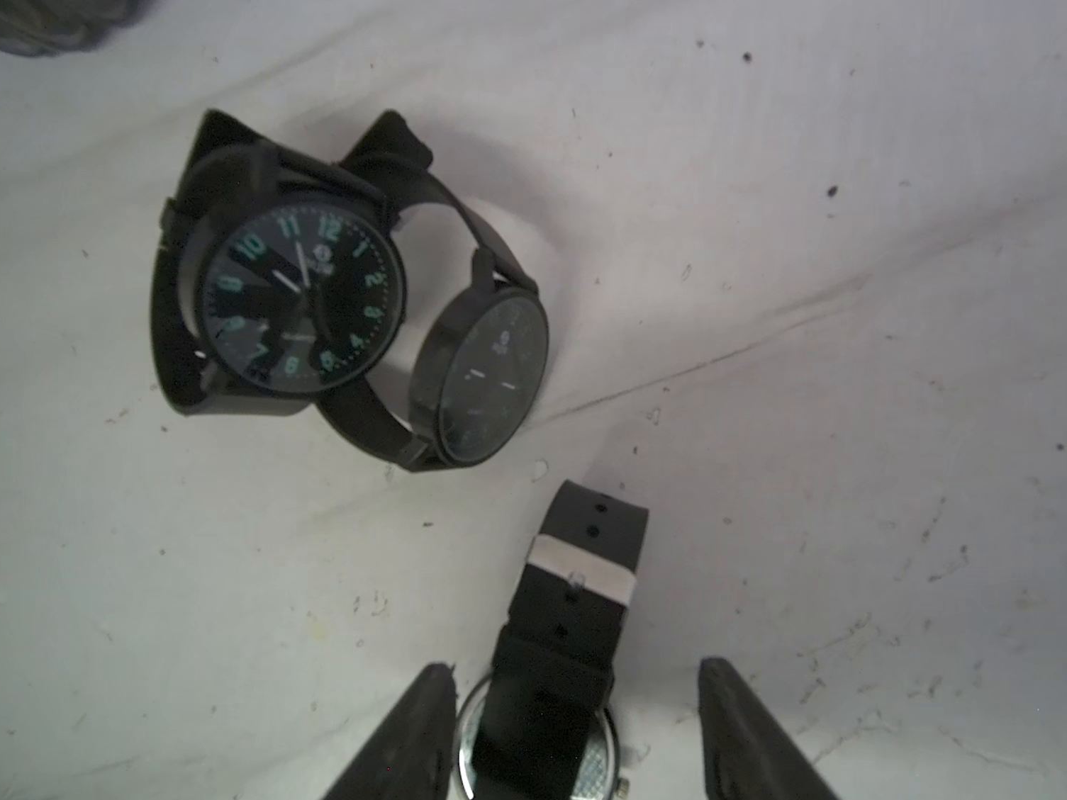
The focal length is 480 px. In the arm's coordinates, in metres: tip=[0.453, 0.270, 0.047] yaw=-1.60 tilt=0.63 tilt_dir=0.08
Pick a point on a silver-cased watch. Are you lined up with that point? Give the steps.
Silver-cased watch: pixel (563, 604)
Where the gripper would land if lowered straight down: (574, 687)
Error right in the picture: about -0.001 m
Error up in the picture: about 0.016 m
Picture right, in the arm's axes = (cos(yaw), sin(yaw)) = (cos(-1.60), sin(-1.60)) = (-0.029, -1.000)
Picture up, in the arm's axes = (-sin(yaw), cos(yaw)) = (1.000, -0.029)
Move = error right * picture right + error up * picture up = -0.001 * (-0.029, -1.000) + 0.016 * (1.000, -0.029) = (0.016, 0.001) m
Target = tip + move = (0.453, 0.270) + (0.016, 0.001) = (0.469, 0.271) m
Distance to move = sqrt(0.016^2 + 0.001^2) = 0.016 m
Lined up (within 0.02 m)? 0.016 < 0.02, so yes
